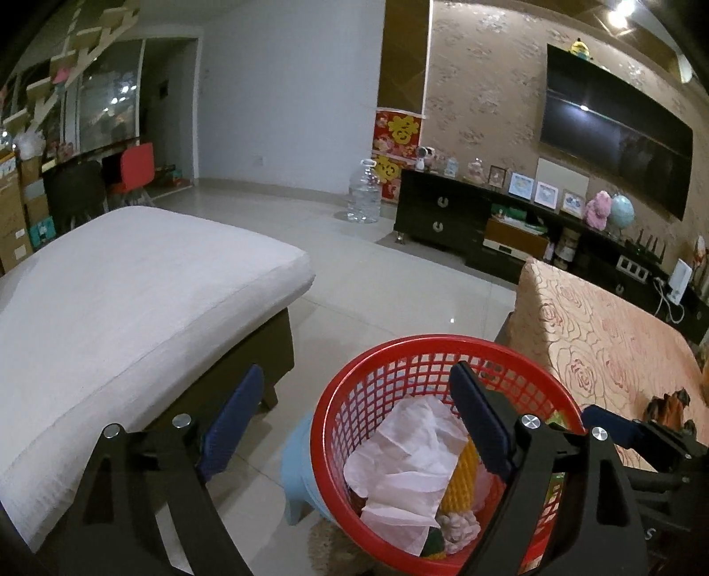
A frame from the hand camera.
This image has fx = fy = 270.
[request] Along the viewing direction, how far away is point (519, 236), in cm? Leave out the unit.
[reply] 124.0
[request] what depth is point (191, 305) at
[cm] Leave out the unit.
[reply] 29.8
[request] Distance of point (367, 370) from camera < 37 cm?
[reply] Yes
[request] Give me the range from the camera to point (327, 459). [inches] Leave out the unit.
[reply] 5.6
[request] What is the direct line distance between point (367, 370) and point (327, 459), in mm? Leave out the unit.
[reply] 88
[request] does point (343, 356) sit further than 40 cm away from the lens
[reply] Yes
